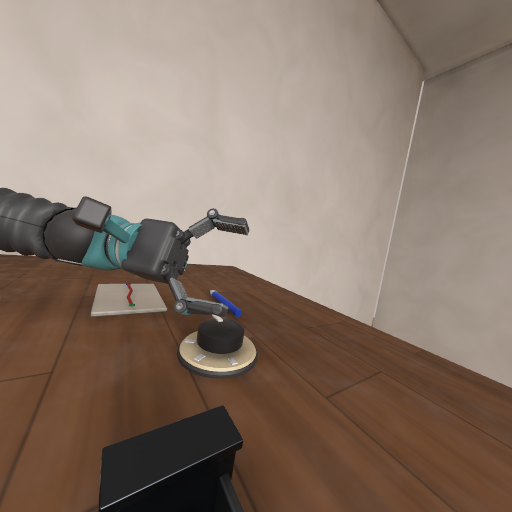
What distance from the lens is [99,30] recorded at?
2.886ft

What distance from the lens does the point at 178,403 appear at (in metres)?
0.208

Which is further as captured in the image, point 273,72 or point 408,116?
point 408,116

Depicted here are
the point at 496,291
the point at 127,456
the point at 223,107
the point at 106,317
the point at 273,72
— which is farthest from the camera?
the point at 496,291

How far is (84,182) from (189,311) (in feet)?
3.426

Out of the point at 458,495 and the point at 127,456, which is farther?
the point at 458,495

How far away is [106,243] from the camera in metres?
0.257

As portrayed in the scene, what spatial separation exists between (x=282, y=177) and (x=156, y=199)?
33.85 inches

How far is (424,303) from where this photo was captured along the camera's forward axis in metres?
2.299

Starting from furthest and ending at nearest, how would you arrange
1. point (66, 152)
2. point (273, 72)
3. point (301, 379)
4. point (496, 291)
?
point (496, 291) > point (273, 72) > point (66, 152) > point (301, 379)

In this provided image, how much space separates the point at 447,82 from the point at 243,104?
8.342 ft

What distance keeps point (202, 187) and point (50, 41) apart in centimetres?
76.1

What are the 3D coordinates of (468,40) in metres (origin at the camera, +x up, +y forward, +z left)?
(1.980, 1.943, -1.952)

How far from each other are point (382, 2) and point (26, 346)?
2977 millimetres

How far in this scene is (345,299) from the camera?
2.197 metres

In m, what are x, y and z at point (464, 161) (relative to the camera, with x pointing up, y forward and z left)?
(0.945, 2.114, -2.084)

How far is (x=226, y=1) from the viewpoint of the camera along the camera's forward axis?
1.125 meters

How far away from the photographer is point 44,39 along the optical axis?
2.632 feet

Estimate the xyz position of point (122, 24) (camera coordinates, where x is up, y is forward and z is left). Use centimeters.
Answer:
(100.2, 91.5, 57.8)

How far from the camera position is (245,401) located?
0.730 feet

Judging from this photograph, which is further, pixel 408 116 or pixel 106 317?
pixel 408 116

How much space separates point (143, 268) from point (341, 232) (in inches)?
78.14

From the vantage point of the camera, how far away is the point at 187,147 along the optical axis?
1.136m
